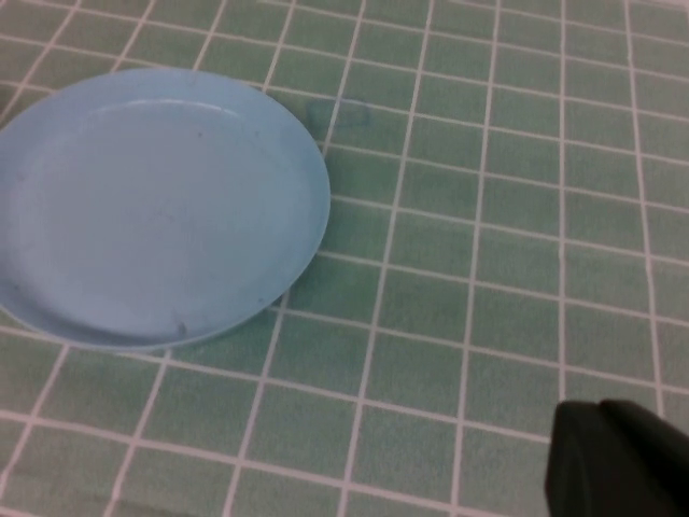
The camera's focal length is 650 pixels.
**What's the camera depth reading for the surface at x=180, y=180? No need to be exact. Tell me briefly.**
383 millimetres from the camera.

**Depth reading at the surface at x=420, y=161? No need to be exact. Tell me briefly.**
I'd estimate 407 millimetres.

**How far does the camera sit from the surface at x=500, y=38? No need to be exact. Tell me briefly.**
Close to 475 millimetres.

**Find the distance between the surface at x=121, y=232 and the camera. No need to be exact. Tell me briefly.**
Close to 361 millimetres.

